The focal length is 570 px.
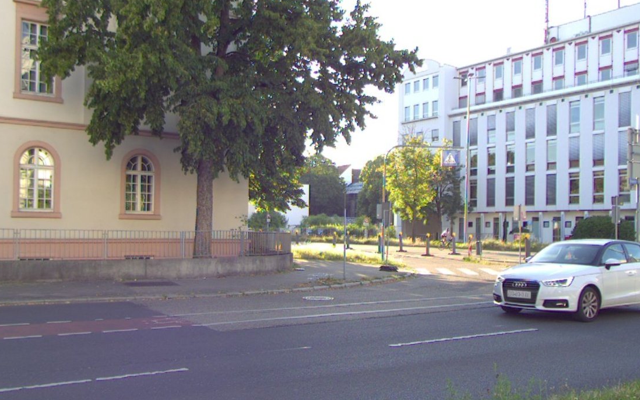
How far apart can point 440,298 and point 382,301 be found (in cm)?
156

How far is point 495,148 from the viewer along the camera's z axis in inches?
2731

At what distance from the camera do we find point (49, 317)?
9.33 meters

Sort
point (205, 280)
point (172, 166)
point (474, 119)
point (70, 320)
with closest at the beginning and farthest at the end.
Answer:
point (70, 320), point (205, 280), point (172, 166), point (474, 119)

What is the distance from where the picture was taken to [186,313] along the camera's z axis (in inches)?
398

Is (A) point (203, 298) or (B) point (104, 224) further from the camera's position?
(B) point (104, 224)

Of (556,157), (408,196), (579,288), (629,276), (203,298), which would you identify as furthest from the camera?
(556,157)

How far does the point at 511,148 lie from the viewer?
6775cm

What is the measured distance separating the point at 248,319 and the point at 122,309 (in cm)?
283

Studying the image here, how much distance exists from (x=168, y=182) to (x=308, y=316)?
495 inches

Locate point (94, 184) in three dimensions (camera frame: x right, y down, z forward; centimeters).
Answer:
(-793, -53, 1954)

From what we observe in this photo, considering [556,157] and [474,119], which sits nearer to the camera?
[556,157]

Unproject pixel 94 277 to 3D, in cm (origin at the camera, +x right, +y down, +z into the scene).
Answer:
(-617, 204, 1511)

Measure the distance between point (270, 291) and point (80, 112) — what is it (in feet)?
32.3

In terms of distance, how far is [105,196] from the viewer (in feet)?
64.8

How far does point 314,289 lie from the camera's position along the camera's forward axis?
15.6m

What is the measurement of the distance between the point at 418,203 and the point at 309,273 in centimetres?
4966

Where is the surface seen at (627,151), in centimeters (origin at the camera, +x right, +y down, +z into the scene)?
(1364, -206, 2713)

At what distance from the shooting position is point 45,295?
39.5 feet

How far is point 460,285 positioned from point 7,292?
40.0 ft

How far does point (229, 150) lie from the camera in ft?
54.6

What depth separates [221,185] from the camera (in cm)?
2232

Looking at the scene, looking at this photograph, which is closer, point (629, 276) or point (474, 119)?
point (629, 276)
